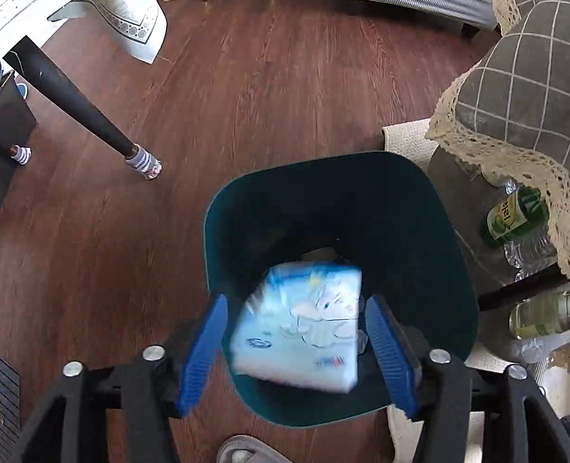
Q1. From where this photo was taken, how far away is the sock-footed table leg @ 142,158 in m? Reply in plain English.
A1. Estimated at 0.516 m.

Q2. Tell me how far into the scene the dark teal bin @ 343,195 sits, measured from the camera. (Unit: m) Reply in plain English.
A2. About 0.338 m.

Q3. What's the camera's distance to the light blue tissue packet @ 301,331 in m? Reply in plain English.
A3. It's about 0.103 m away.

Q4. what's the real distance the light blue tissue packet @ 301,331 to the sock-footed table leg @ 142,158
(Unit: m) Reply in plain English.
A4. I'd say 0.539 m.

Q5. How much distance lies between the dark teal bin @ 343,195 and the green bottle @ 516,219, point to point in m? Reply in plain English.
A5. About 0.258 m.

